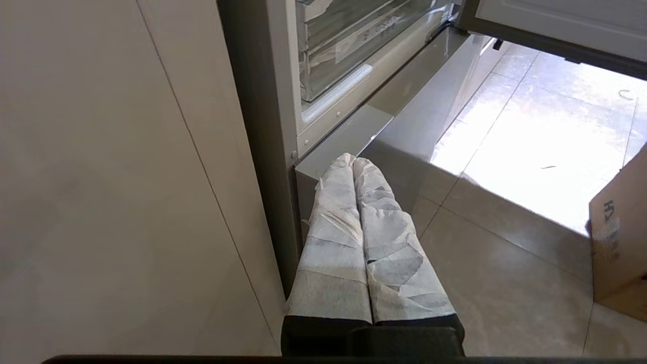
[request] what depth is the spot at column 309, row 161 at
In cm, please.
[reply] 50.7 centimeters
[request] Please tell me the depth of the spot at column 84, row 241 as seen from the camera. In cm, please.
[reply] 30.8 centimeters
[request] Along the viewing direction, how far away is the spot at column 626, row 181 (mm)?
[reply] 1111 millimeters
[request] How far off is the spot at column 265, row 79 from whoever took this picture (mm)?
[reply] 378 millimeters
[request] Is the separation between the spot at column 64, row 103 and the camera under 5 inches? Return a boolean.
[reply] false
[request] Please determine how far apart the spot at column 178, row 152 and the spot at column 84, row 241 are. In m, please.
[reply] 0.120 meters
